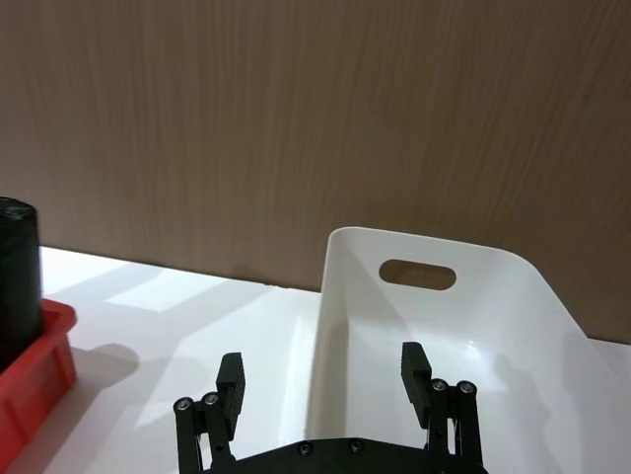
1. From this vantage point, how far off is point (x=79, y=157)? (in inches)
16.5 in
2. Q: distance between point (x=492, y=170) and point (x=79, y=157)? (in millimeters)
431 mm
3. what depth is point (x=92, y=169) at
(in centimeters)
42.5 cm
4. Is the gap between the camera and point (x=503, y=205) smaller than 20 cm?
no
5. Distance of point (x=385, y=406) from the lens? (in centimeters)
34.9 cm
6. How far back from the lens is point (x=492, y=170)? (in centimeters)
37.3 cm
